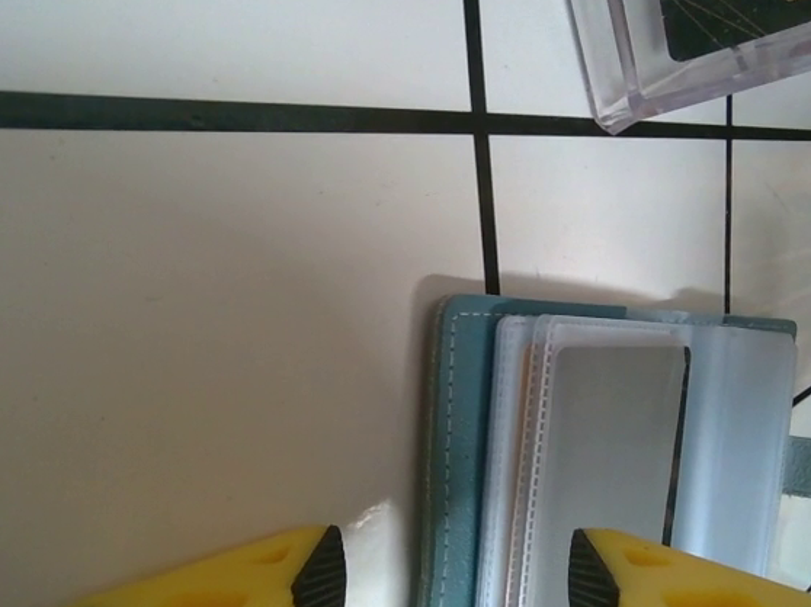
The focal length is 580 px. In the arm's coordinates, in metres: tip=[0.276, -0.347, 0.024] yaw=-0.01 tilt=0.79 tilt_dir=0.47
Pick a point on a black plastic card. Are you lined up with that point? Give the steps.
Black plastic card: pixel (704, 22)
Where the gripper would land, going straight down: (414, 531)
Error right in the image ≈ 0.070 m
Error up in the image ≈ 0.100 m
Image right, in the arm's axes = (cos(yaw), sin(yaw)) = (cos(-0.01), sin(-0.01)) = (1.000, -0.010)
Image up, in the arm's axes = (-sin(yaw), cos(yaw)) = (0.010, 1.000)
Move = error right × image right + error up × image up = 0.070 × (1.000, -0.010) + 0.100 × (0.010, 1.000) = (0.071, 0.099) m
Goal = tip + move = (0.276, -0.347) + (0.071, 0.099) = (0.347, -0.248) m
Distance to move = √(0.071² + 0.099²) = 0.122 m
Lined up (within 0.02 m)? 0.122 ≥ 0.02, so no
